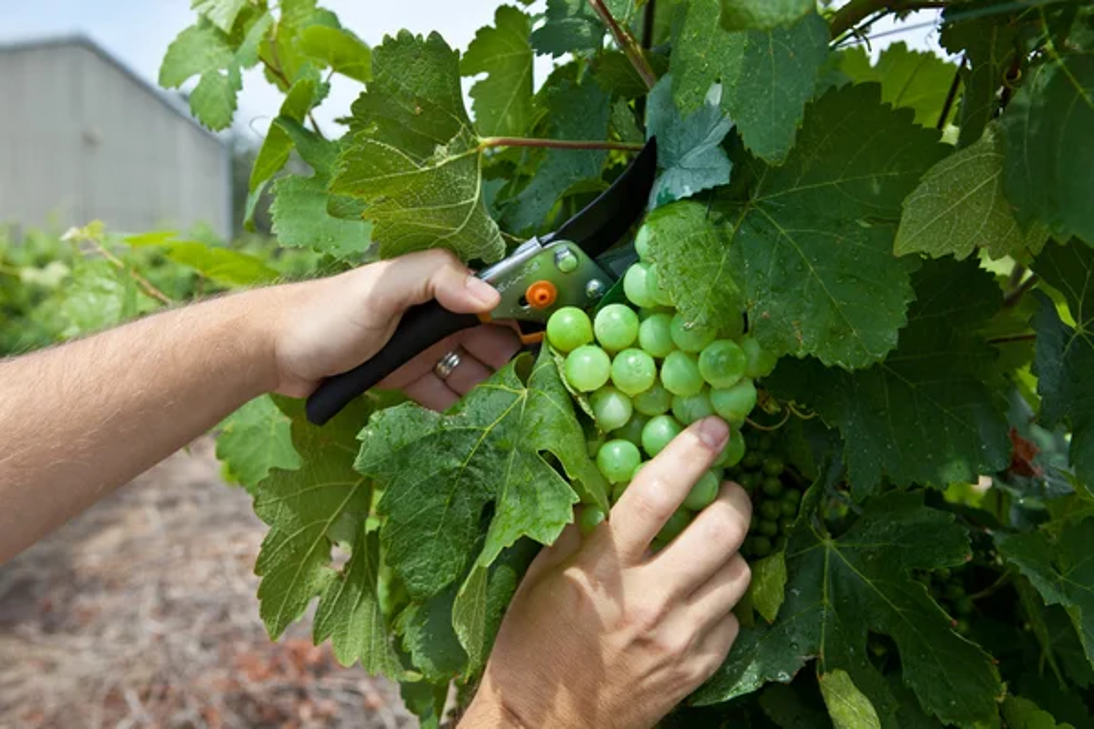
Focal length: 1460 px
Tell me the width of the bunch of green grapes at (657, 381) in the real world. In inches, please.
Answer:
3.2 inches.
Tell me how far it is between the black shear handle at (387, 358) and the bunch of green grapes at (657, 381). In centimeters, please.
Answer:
14.7 centimeters.
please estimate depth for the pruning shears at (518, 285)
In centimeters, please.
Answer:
69.6 centimeters.
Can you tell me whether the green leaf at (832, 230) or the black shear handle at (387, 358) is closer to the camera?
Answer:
The green leaf.
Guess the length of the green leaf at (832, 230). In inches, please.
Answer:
4.7 inches.
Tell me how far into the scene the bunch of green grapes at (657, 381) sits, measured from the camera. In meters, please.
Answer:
0.671 meters.
